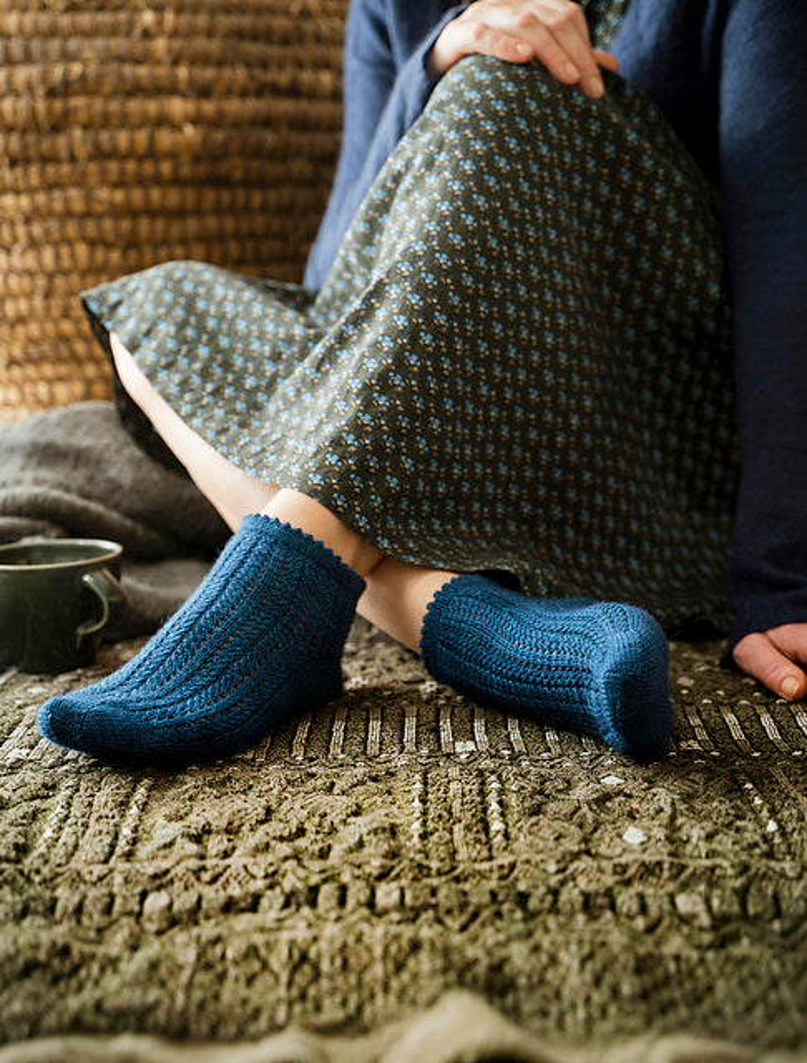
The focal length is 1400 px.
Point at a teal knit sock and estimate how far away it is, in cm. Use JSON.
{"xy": [223, 658], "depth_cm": 89.0}
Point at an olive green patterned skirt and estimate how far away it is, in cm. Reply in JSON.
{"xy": [487, 351], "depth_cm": 101.3}
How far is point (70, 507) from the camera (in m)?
1.251
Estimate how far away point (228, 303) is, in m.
1.111
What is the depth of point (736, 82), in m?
1.154
